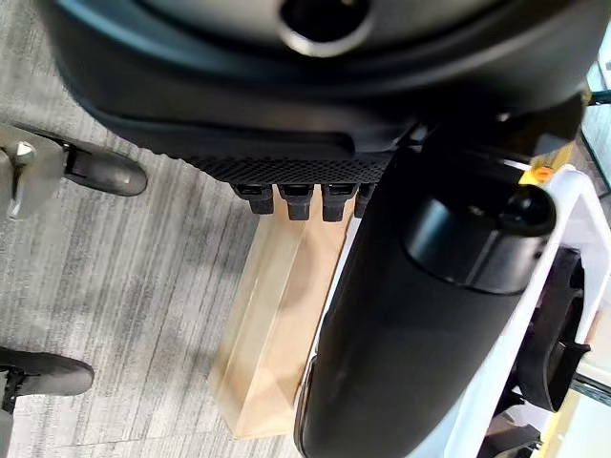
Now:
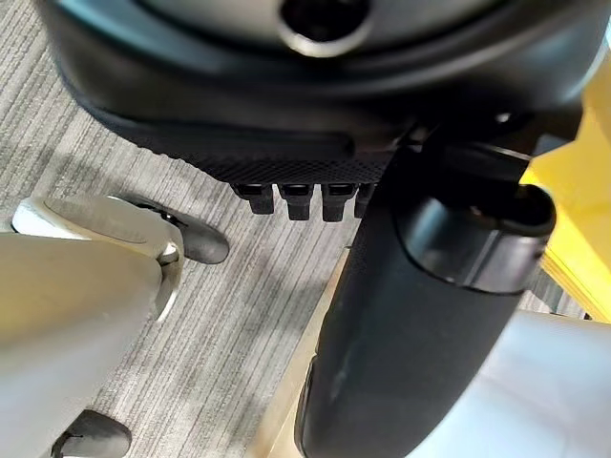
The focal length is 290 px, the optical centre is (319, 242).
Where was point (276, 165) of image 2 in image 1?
on the gripper
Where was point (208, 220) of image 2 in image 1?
[115, 150]
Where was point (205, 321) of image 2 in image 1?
[140, 255]
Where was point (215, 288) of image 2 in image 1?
[142, 222]
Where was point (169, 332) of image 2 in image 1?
[104, 270]
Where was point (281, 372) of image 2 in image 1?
[232, 293]
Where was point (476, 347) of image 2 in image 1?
on the gripper
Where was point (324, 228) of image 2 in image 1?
hidden
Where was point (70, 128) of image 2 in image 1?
out of view
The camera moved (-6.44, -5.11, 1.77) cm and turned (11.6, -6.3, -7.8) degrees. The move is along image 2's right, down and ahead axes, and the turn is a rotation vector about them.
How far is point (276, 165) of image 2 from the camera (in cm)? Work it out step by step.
In image 1: it moves with the camera, so can't triangulate
Estimated depth ~ 9.1 cm
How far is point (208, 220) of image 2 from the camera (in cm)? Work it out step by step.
In image 1: (115, 150)
Lens distortion: small
With the camera's turn undone = (115, 150) rotated by (-11.6, 6.3, 7.8) degrees = (176, 194)
Shift in x = 176 - 208 = -32 px
Pixels from centre = 176 - 319 = -143 px
Depth = (focal length * move right - pixels from centre * move ahead) / shift = (290 * (-6.44) - (-143) * 1.77) / (-32) = (-1867.6 - (-253.11)) / (-32) = -1614.49 / (-32) = 50.5 cm
